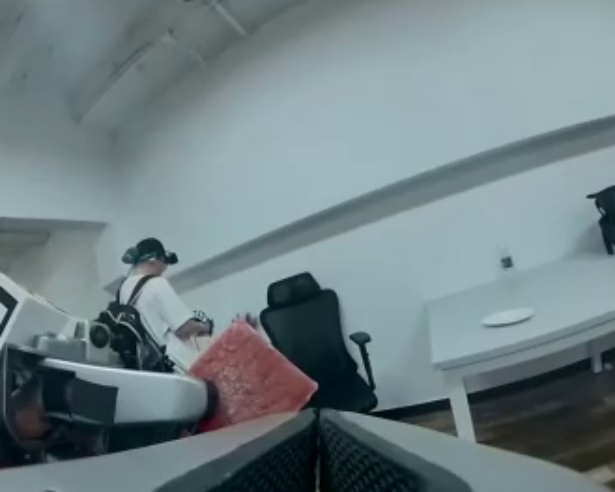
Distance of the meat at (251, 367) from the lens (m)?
0.14
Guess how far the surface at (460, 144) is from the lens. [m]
1.41
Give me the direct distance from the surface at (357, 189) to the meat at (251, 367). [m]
1.57
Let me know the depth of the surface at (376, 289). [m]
1.71
